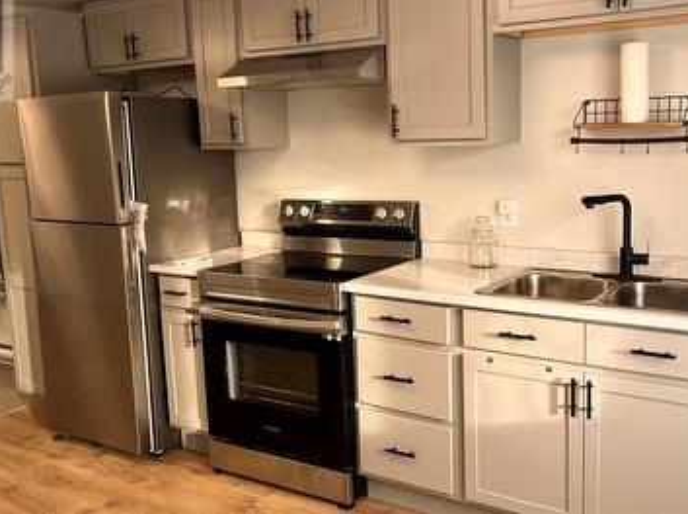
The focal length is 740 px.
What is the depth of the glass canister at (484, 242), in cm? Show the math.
Edges: (482, 215), (482, 268)
Real size ≈ 22.4 cm
Apparent size = 268 − 215 = 53 px
Depth = focal length × real size ÷ apparent size = 740 × 22.4 ÷ 53 = 312.8 cm
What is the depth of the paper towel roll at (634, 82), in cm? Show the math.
Edges: (634, 42), (634, 123)
Real size ≈ 28.6 cm
Apparent size = 123 − 42 = 81 px
Depth = focal length × real size ÷ apparent size = 740 × 28.6 ÷ 81 = 261.3 cm
